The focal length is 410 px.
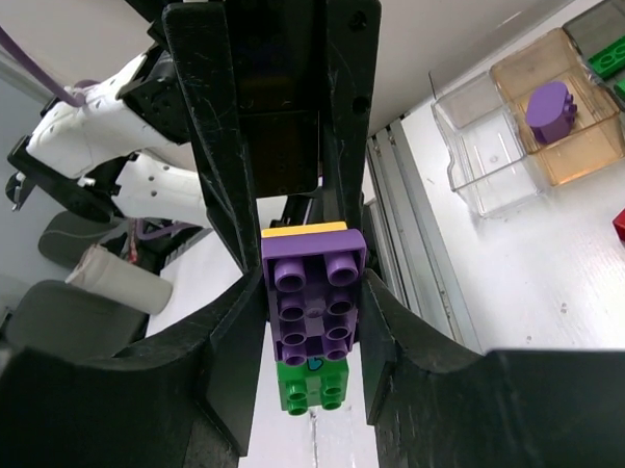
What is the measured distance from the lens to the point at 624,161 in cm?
37.8

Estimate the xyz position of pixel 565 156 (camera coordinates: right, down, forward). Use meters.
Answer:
(0.245, -0.075, 0.381)

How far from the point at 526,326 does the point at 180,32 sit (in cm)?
36.8

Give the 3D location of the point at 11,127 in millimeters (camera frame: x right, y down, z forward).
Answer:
(-1743, -619, 2397)

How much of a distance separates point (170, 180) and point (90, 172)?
82mm

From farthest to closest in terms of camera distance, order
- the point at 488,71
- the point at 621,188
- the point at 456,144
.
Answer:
the point at 456,144, the point at 488,71, the point at 621,188

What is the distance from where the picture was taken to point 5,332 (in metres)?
1.97

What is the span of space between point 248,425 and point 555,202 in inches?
16.04

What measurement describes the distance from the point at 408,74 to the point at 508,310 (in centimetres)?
42.4

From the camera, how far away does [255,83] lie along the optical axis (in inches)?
6.94

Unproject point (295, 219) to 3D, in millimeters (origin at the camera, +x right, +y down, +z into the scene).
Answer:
(-18, -15, 445)

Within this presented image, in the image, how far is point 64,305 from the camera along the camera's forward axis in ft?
6.75

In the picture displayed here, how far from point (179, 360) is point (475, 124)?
0.55m

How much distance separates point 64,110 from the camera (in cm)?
37.0

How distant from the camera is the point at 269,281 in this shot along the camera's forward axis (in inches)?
5.08

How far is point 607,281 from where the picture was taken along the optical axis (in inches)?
13.40

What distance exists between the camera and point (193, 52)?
0.491ft

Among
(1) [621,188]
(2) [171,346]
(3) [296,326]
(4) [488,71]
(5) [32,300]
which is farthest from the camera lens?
(5) [32,300]

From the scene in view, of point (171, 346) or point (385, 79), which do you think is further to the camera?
point (385, 79)

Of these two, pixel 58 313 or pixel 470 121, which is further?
pixel 58 313

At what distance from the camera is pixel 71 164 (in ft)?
1.33

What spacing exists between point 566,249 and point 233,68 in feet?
1.17

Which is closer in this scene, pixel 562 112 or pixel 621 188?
pixel 621 188
